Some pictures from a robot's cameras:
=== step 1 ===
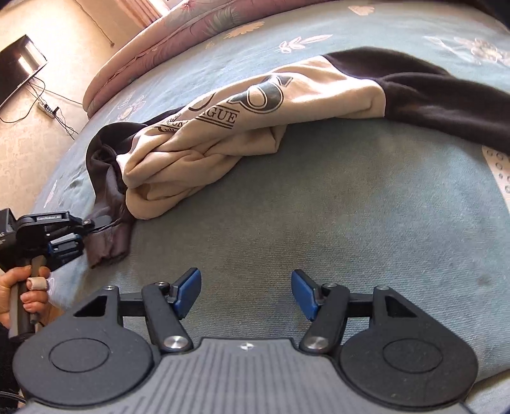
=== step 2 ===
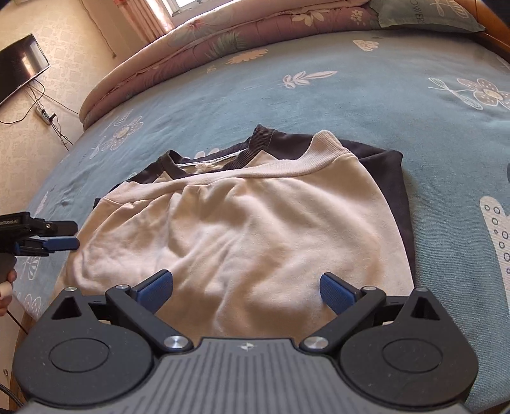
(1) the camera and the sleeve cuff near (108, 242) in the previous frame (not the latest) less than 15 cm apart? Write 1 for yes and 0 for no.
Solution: 0
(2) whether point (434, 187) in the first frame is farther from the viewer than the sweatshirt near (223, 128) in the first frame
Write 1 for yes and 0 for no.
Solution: 0
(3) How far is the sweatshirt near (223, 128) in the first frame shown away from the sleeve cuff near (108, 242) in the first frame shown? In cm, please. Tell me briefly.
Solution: I get 21.4 cm.
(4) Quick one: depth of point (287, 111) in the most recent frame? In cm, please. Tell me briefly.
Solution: Depth: 34.8 cm.
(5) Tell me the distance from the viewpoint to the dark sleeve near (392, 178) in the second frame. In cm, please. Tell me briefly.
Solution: 19.1 cm from the camera.
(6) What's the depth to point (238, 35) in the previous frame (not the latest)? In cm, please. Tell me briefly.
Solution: It's about 59.5 cm away.
